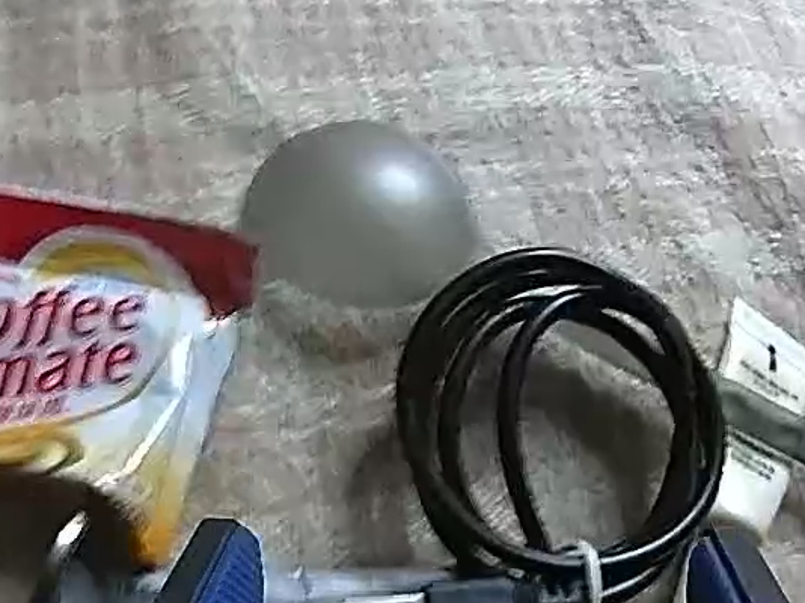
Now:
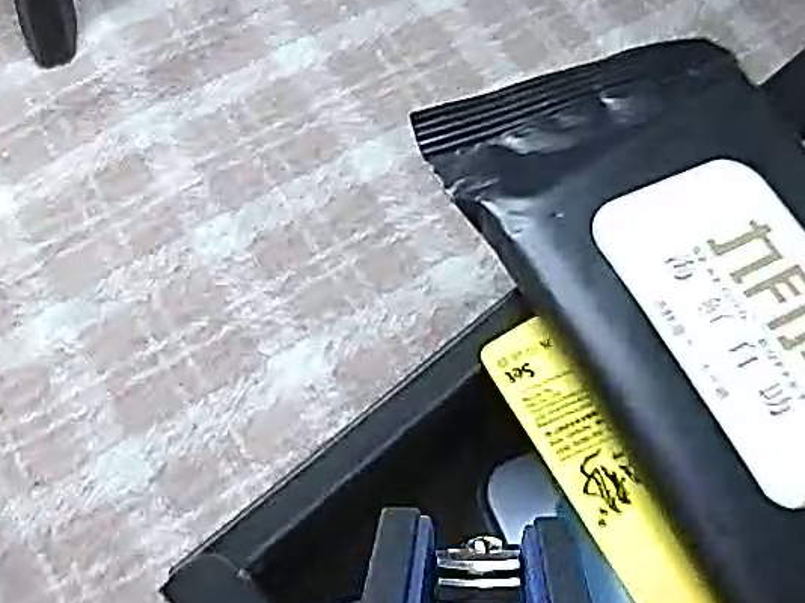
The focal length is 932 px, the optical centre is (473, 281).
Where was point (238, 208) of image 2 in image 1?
out of view
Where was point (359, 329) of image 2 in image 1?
out of view
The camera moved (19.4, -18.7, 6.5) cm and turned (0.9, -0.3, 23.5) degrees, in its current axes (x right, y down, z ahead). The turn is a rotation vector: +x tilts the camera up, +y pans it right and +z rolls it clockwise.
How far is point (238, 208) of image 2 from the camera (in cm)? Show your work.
In image 1: out of view, so can't triangulate
Depth by eye ≈ 22.7 cm
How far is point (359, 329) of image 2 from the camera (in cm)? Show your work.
In image 1: out of view, so can't triangulate
Depth by eye ≈ 21.9 cm
